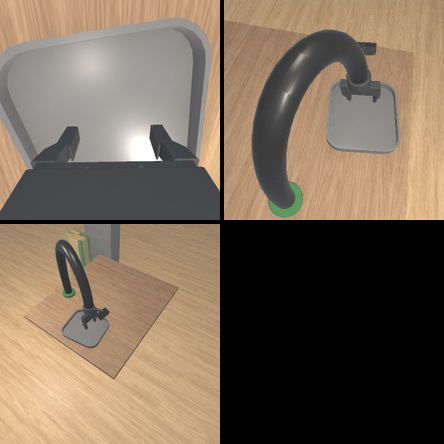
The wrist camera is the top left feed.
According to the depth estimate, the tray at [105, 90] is 17.3 cm from the camera.
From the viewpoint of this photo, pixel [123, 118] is 19.1 cm away.
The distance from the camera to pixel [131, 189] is 7.9 cm.
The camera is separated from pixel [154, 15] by 15.3 cm.
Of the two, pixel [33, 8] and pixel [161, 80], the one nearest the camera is pixel [33, 8].
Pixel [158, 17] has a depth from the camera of 15.4 cm.
